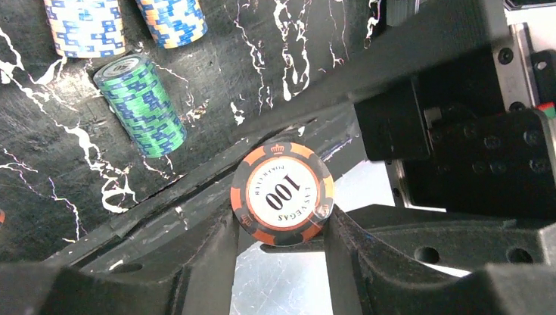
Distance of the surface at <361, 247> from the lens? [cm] 9.0 centimetres
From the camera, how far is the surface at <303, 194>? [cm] 12.4 centimetres
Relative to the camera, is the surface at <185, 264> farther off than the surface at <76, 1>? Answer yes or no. No
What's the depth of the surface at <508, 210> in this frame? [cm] 12.3 centimetres
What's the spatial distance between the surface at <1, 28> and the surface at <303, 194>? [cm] 21.1 centimetres
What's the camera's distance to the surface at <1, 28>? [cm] 20.0 centimetres
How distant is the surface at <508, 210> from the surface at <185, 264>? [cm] 12.1 centimetres
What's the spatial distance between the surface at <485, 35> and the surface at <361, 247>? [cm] 7.7 centimetres
